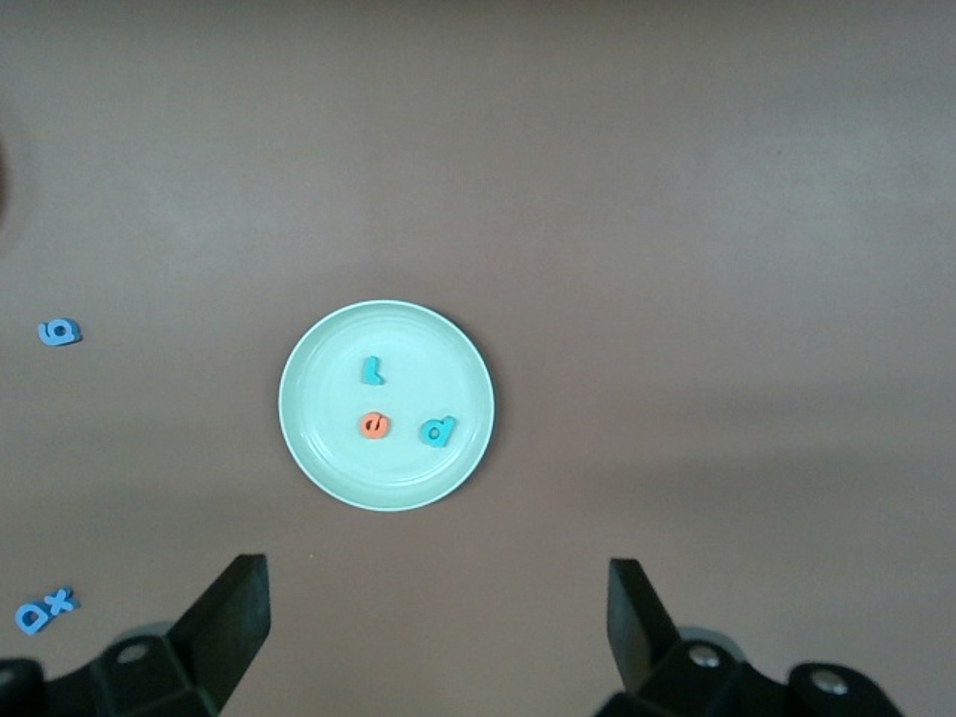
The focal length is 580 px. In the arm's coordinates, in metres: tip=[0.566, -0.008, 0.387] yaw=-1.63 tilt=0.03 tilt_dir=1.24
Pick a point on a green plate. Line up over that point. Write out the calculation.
Green plate: at (429, 369)
Where the gripper would land: (479, 382)
Gap right in the picture ≈ -0.048 m
Gap up in the picture ≈ 0.010 m
Picture right, in the arm's axes = (cos(yaw), sin(yaw)) = (cos(-1.63), sin(-1.63)) = (-0.059, -0.998)
Picture up, in the arm's axes = (-sin(yaw), cos(yaw)) = (0.998, -0.059)
Move = gap right * picture right + gap up * picture up = -0.048 * (-0.059, -0.998) + 0.010 * (0.998, -0.059) = (0.013, 0.047) m
New position = tip + move = (0.566, -0.008) + (0.013, 0.047) = (0.579, 0.039) m
Distance to move = sqrt(0.013^2 + 0.047^2) = 0.049 m
Lined up before moving (within 0.02 m)? 0.049 >= 0.02, so no
